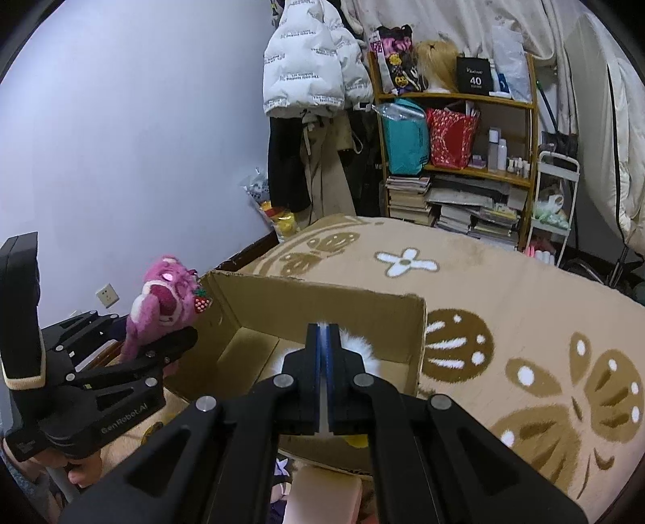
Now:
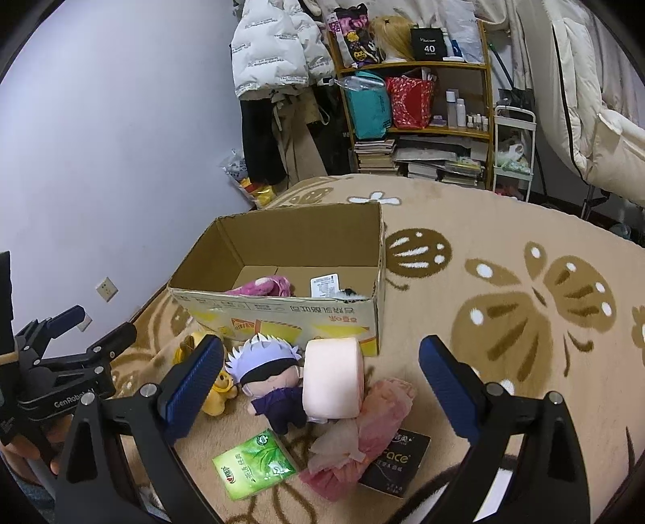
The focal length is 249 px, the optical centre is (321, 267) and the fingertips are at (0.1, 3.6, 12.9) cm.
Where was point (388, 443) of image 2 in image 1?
out of view
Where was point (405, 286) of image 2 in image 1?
[432, 392]
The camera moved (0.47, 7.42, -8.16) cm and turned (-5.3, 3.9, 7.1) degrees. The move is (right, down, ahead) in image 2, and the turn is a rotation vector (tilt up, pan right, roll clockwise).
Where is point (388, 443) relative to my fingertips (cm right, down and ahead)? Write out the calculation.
Match in image 1: out of view, so can't triangulate
Depth ≈ 17.2 cm
Right of the camera ≈ 5.8 cm
Down from the camera ≈ 15.4 cm
From the fingertips = (right, down, depth) − fingertips = (5.8, 15.4, 17.2) − (0.1, 3.6, 12.9) = (5.7, 11.8, 4.3) cm
If I closed now, would that point be between the fingertips? no
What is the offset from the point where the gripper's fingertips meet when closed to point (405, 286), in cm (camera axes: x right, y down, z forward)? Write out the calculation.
Match in image 1: (432, 392)
Lens distortion: too large to triangulate
Depth ≈ 32.8 cm
Right of the camera ≈ 11.5 cm
Down from the camera ≈ 2.6 cm
From the fingertips = (right, down, depth) − fingertips = (11.5, 2.6, 32.8) − (0.1, 3.6, 12.9) = (11.4, -1.0, 19.9) cm
If I closed now, would that point be between the fingertips? no
